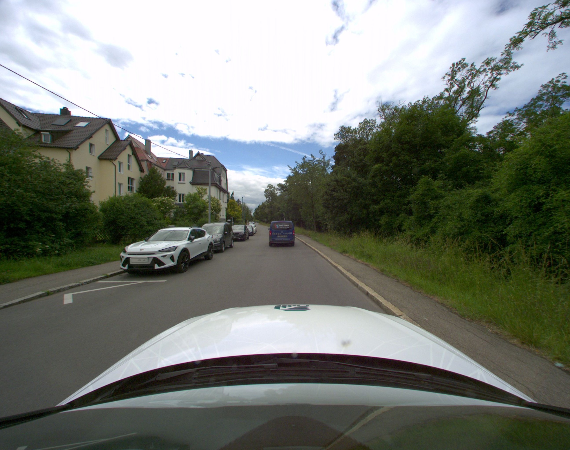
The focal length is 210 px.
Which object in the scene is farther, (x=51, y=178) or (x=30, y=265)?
(x=51, y=178)

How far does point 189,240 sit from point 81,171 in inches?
273

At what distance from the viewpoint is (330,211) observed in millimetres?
21461

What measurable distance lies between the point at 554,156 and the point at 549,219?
4.51 ft

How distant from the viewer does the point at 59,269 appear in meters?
5.23

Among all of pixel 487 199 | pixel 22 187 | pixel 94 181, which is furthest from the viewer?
pixel 94 181

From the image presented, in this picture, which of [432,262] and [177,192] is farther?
[177,192]

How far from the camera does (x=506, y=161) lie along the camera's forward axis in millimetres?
5839

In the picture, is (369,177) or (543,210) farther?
(369,177)

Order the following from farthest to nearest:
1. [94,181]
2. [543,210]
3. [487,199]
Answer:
1. [94,181]
2. [487,199]
3. [543,210]

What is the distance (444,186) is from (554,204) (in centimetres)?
1059

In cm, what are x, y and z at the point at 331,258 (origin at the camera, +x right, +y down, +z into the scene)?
(158, 130, 805)

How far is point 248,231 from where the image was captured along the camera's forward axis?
23894mm

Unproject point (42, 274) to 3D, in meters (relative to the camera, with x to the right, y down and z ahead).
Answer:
(-5.56, 1.14, 4.80)

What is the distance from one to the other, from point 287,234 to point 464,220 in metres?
9.51

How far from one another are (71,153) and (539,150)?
55.9 feet

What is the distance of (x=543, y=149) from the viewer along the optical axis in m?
4.69

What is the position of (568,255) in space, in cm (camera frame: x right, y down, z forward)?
(598, 67, 456)

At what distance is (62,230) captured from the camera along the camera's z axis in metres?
8.39

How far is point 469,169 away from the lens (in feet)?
41.2

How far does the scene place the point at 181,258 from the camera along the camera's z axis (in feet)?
23.5

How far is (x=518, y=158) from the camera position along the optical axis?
5.40 meters

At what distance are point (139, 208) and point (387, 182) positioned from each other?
17784 millimetres
